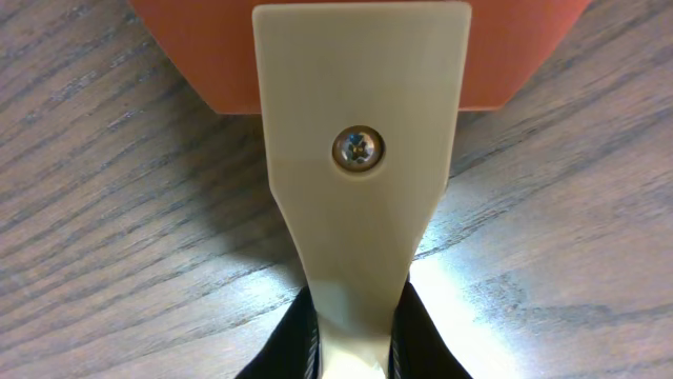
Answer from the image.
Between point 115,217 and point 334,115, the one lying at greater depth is point 115,217.
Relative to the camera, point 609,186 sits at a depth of 82 millimeters.
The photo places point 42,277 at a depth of 95 millimeters.
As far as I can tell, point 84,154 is 79 millimeters from the camera.
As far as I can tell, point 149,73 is 71 millimeters from the camera.
